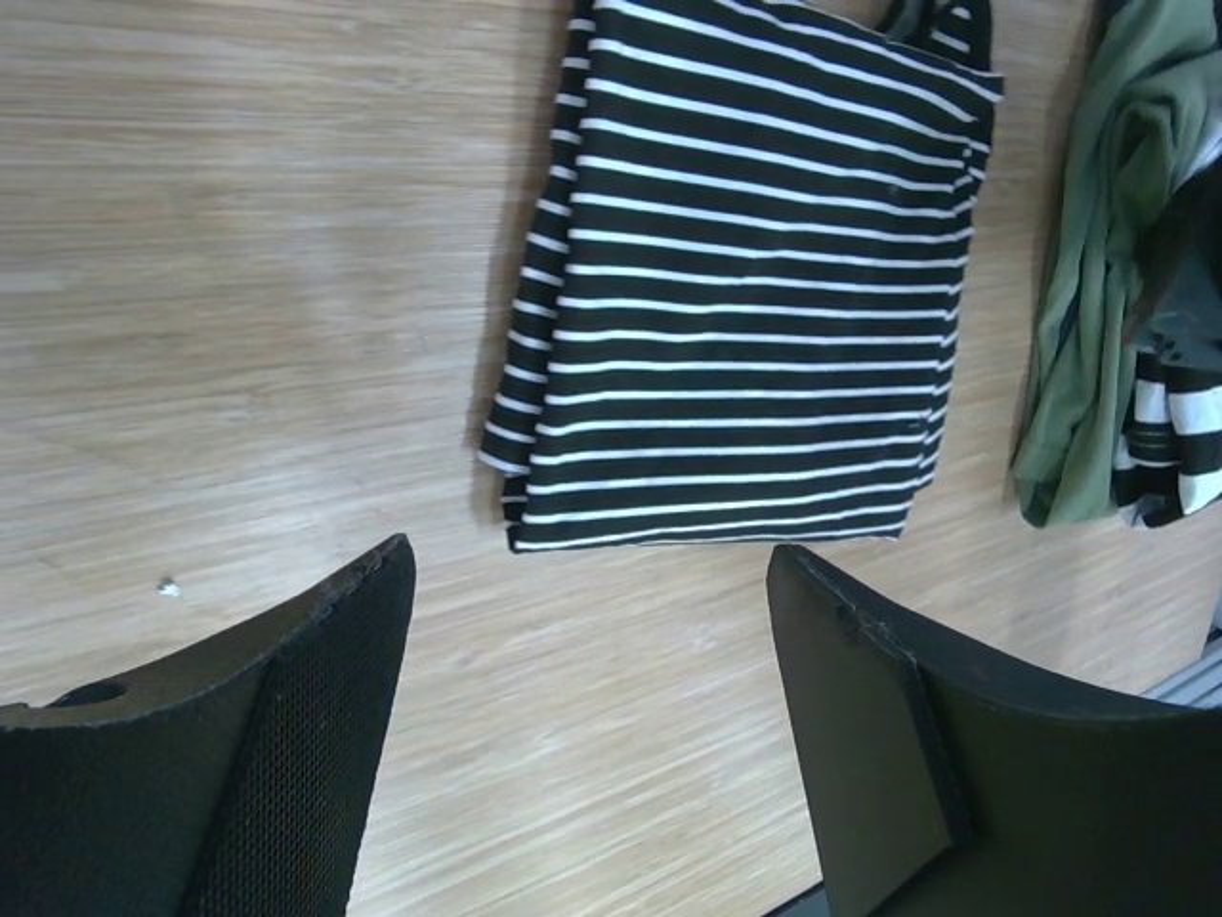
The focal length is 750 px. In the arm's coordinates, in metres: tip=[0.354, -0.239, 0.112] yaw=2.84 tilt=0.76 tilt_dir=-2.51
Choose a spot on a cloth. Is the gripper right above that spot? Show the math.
Cloth: pixel (736, 329)
Going straight down, the gripper lands at: (441, 442)
Error right in the picture ≈ 0.093 m
Error up in the picture ≈ 0.031 m
Picture right, in the arm's axes = (cos(yaw), sin(yaw)) = (cos(2.84), sin(2.84)) = (-0.955, 0.297)
Picture up, in the arm's axes = (-sin(yaw), cos(yaw)) = (-0.297, -0.955)
Move = error right × picture right + error up × picture up = 0.093 × (-0.955, 0.297) + 0.031 × (-0.297, -0.955) = (-0.098, -0.002) m
Target = tip + move = (0.354, -0.239) + (-0.098, -0.002) = (0.256, -0.241) m
Distance to move = √((-0.098)² + (-0.002)²) = 0.098 m
Lined up (within 0.02 m)? 0.098 ≥ 0.02, so no
